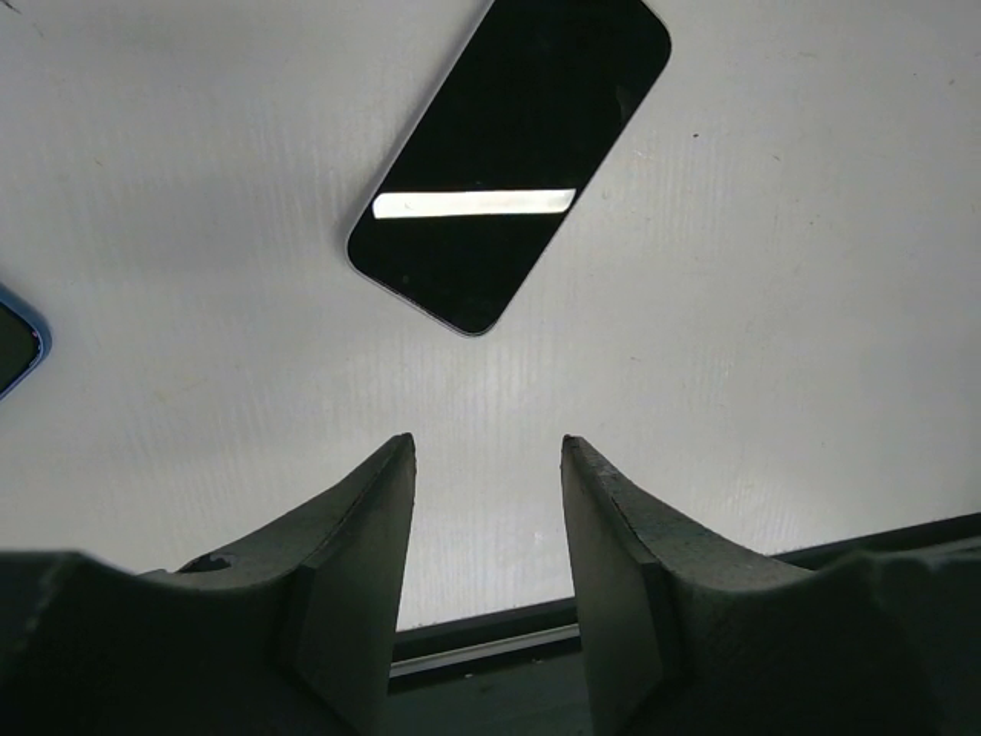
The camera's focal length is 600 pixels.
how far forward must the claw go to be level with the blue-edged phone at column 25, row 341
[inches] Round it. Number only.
2

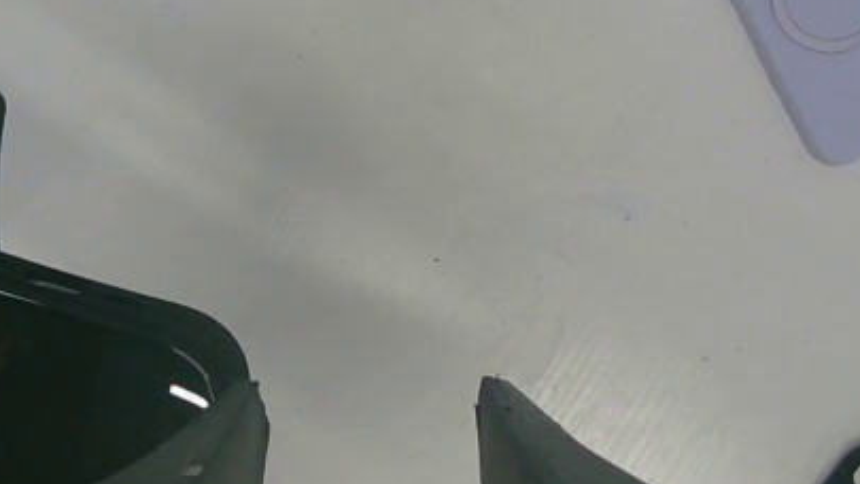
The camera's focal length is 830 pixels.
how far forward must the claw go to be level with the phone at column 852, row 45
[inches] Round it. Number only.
10

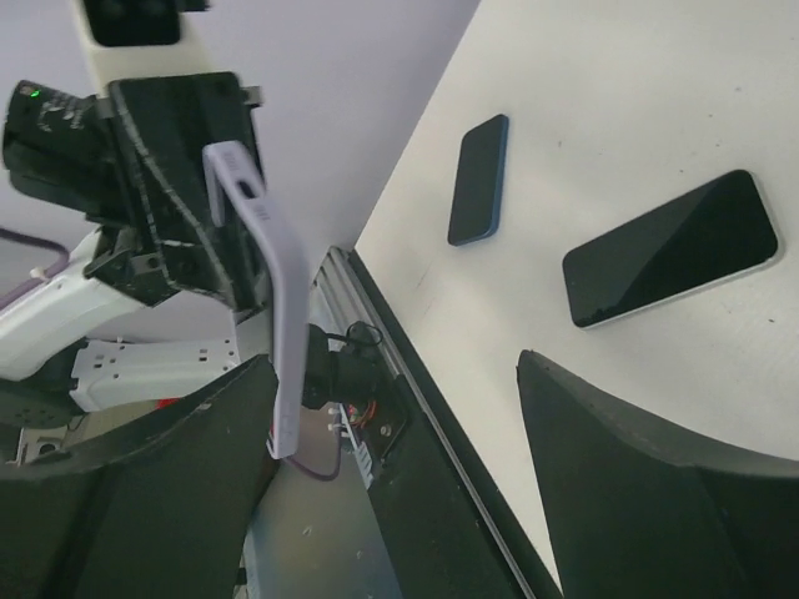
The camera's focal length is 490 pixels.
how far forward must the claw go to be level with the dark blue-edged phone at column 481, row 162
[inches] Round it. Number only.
15

